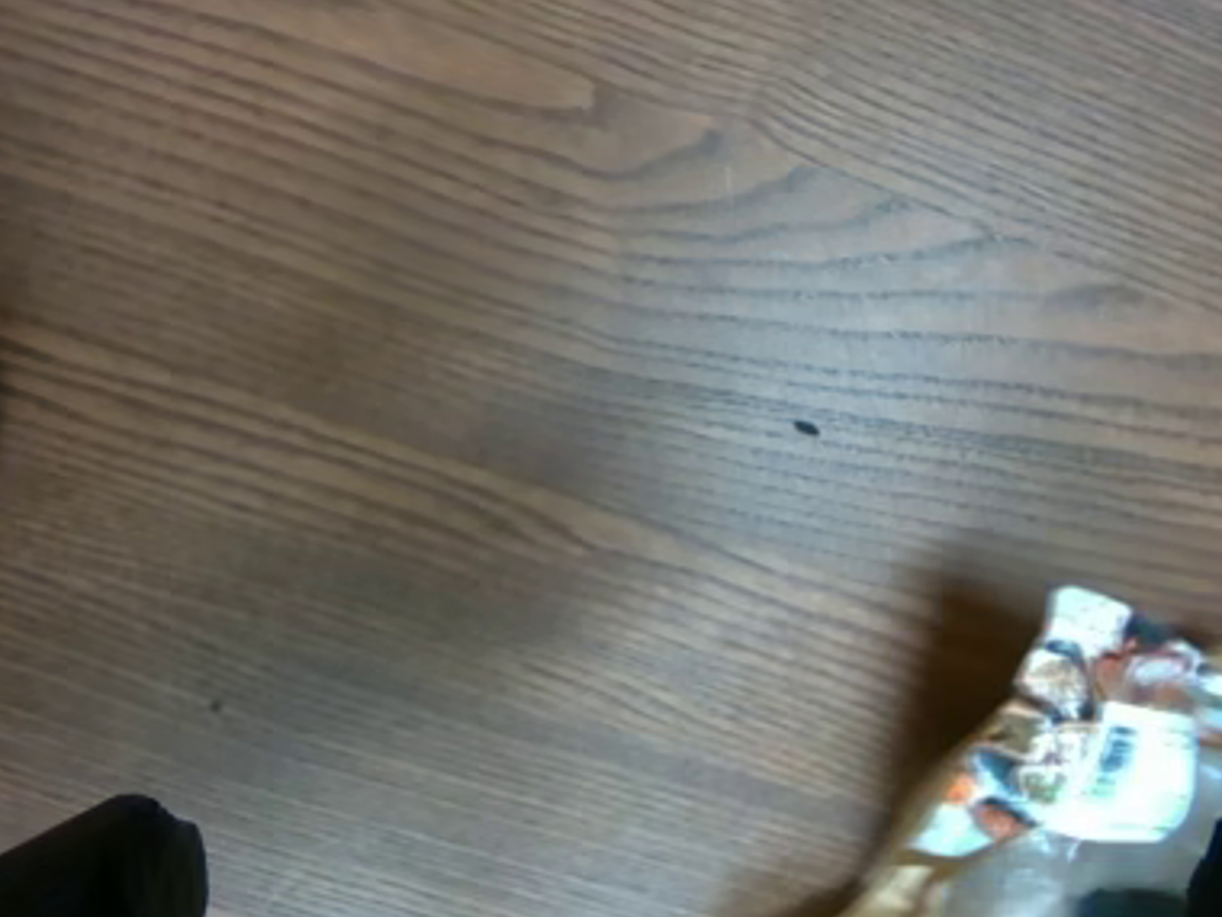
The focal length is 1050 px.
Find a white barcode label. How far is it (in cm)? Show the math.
Position in the image: (1123, 805)
Opposite edges: (1111, 840), (1136, 704)
Size in pixels = √((1136 - 1111)² + (840 - 704)²) = 138 px
True size ≈ 4.4 cm
Distance from the camera = focal length × true size / size in pixels = 1050 × 4.4 / 138 = 33.5 cm
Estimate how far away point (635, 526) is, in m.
0.334
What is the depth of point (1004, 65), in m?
0.328
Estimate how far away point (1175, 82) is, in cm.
33.5
